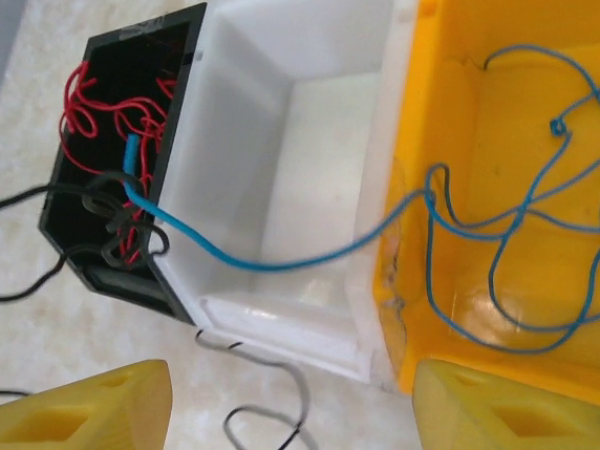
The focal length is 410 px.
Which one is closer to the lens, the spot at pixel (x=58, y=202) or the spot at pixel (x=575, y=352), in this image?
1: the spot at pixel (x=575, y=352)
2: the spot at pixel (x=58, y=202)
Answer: 1
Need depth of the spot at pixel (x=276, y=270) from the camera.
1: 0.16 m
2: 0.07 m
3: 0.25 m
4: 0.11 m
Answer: 3
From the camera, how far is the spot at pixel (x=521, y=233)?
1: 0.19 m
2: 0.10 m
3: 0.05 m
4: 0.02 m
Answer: 1
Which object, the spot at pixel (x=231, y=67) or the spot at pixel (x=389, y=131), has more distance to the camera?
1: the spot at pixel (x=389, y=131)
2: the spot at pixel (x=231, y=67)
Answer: 2
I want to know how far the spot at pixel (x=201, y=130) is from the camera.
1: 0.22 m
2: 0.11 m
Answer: 1
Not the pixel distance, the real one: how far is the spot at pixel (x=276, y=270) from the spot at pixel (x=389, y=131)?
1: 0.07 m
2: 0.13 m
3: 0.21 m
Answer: 2
